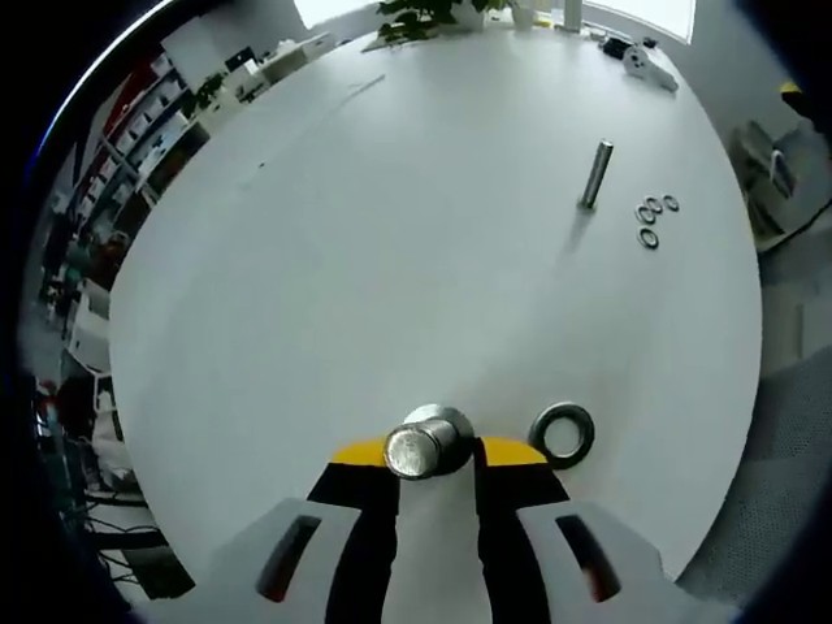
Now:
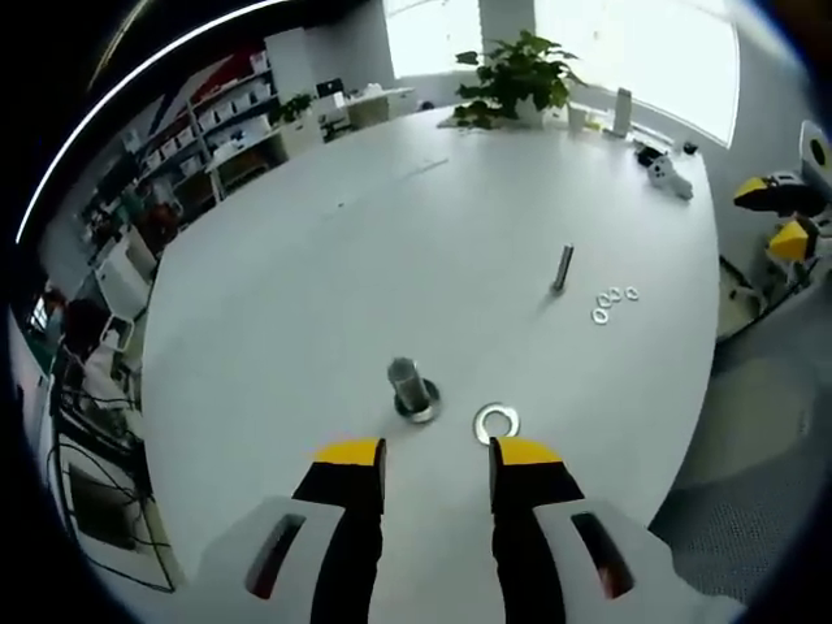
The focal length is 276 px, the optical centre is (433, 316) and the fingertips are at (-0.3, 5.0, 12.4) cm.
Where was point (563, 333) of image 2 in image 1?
[612, 264]
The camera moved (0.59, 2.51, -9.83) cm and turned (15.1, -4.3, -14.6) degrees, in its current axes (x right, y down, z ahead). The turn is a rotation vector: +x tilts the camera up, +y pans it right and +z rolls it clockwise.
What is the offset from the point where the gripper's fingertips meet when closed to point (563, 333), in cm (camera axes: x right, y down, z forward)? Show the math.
Same point in image 1: (612, 264)
Lens distortion: too large to triangulate
Estimated depth ≈ 24.3 cm
Right of the camera ≈ 12.4 cm
Down from the camera ≈ 1.6 cm
Offset = (right, down, depth) − fingertips = (12.4, 1.6, 24.3) − (-0.3, 5.0, 12.4) = (12.7, -3.4, 11.9) cm
Would the fingertips close on that exact spot? no
